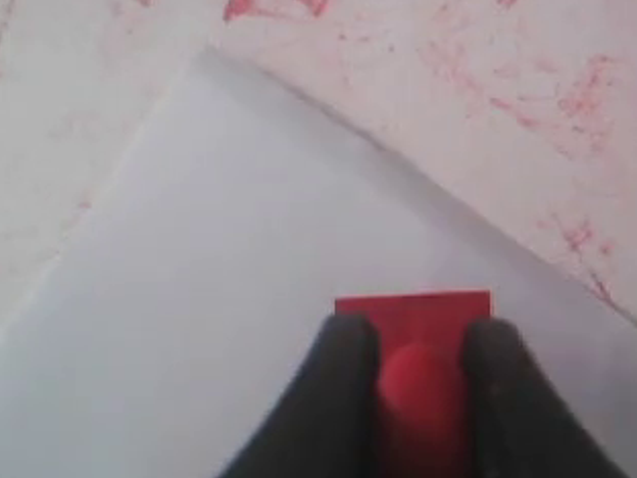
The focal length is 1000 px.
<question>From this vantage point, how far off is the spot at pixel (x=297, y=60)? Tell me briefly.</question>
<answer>Somewhere near 18.6 cm.</answer>
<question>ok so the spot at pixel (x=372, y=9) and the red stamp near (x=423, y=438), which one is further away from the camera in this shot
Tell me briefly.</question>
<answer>The spot at pixel (x=372, y=9), I'd say.</answer>
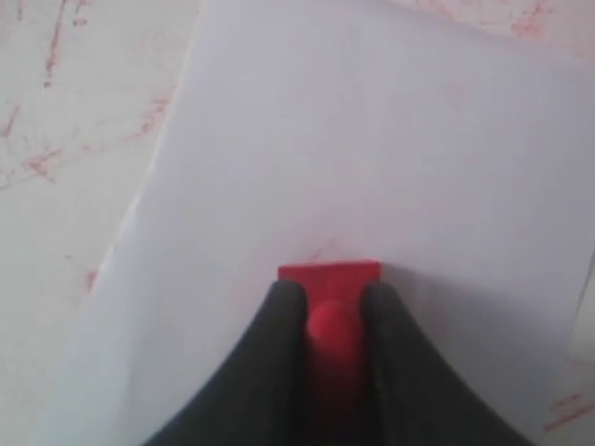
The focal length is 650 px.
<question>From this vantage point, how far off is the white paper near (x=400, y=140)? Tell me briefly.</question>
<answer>Somewhere near 15.1 cm.</answer>
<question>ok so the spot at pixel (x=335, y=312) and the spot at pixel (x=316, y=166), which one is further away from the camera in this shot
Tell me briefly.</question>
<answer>The spot at pixel (x=316, y=166), I'd say.</answer>
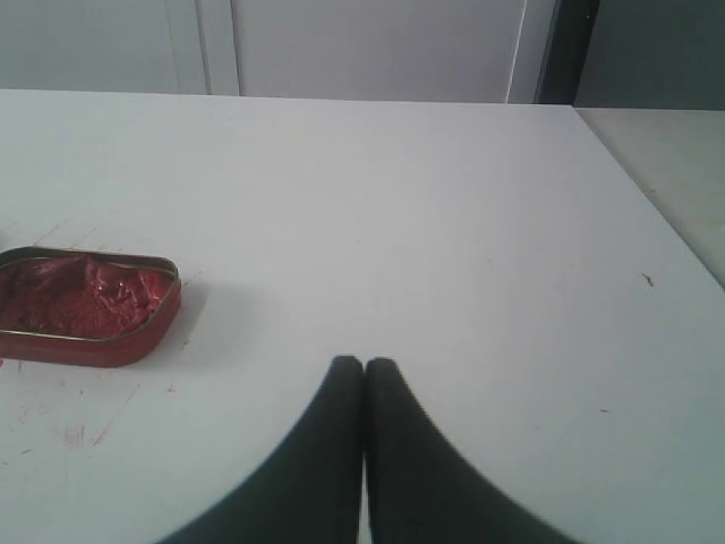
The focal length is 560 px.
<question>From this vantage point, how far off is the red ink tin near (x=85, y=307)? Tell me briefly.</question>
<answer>Somewhere near 36.1 cm.</answer>
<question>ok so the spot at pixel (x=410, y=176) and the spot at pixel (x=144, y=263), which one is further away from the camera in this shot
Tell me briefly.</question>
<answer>The spot at pixel (x=410, y=176), I'd say.</answer>
